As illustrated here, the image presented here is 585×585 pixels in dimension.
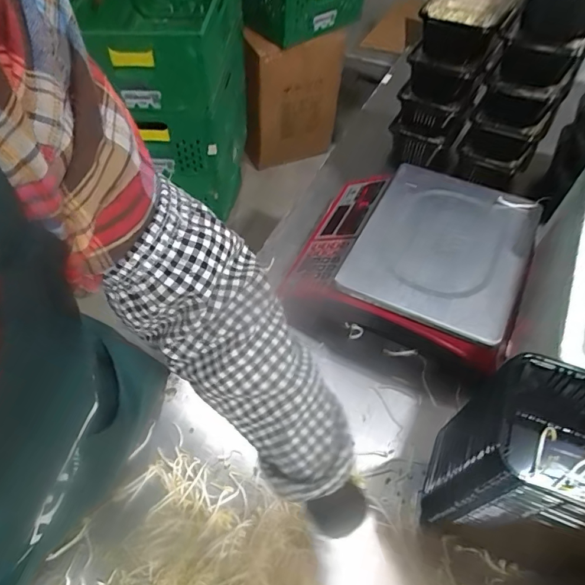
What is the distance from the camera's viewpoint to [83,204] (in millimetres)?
223

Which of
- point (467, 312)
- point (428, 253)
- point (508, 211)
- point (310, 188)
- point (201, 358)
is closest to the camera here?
point (201, 358)

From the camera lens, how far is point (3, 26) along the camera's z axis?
179mm

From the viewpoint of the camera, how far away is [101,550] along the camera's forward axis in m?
0.46

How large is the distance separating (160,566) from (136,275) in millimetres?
367

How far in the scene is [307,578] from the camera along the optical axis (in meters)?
0.40

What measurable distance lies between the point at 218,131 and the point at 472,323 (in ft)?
3.63

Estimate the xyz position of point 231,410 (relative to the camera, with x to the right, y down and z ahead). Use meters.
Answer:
(-0.050, 0.096, 0.343)

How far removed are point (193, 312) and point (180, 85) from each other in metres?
1.25

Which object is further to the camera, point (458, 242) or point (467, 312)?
point (458, 242)

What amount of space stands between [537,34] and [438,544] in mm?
699

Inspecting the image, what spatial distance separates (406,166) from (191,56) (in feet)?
2.57

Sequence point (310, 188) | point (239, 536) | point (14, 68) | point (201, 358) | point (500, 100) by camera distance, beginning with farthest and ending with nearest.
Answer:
1. point (310, 188)
2. point (500, 100)
3. point (239, 536)
4. point (201, 358)
5. point (14, 68)

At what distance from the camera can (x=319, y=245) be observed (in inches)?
29.42

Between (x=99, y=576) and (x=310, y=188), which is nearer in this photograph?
(x=99, y=576)

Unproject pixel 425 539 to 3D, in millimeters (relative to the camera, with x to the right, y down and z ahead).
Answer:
(156, 297, 511)

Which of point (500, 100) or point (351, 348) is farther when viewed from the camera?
point (500, 100)

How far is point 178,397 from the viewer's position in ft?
2.50

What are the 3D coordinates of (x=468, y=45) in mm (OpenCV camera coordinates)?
(260, -365, 768)

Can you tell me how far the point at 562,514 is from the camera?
15.12 inches

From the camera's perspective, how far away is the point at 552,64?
74.4cm

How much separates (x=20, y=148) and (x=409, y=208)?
63.2 cm

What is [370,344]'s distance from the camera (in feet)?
2.29
